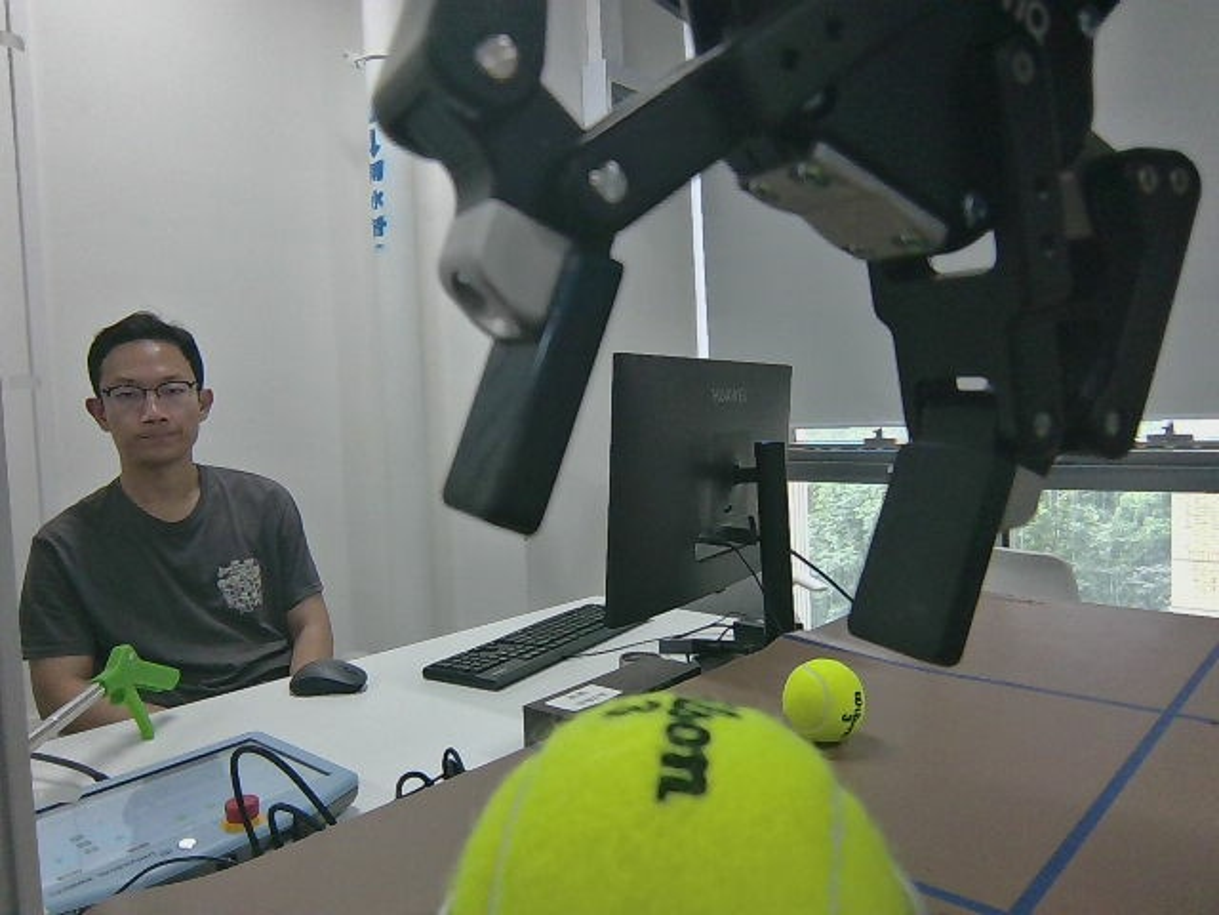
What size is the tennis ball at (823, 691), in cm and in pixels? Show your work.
Physical span ~ 6.6 cm
Edges: (823, 658), (823, 740)
Apparent span = 740 - 658 = 82 px
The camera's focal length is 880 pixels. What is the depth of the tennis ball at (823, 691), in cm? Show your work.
Depth = focal length * physical span / apparent span = 880 * 6.6 / 82 = 70.8 cm
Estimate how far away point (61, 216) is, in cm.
212.9
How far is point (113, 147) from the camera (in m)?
2.205
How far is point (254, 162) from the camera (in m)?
2.454
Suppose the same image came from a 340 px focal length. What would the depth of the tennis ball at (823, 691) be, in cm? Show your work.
Depth = focal length * physical span / apparent span = 340 * 6.6 / 82 = 27.4 cm
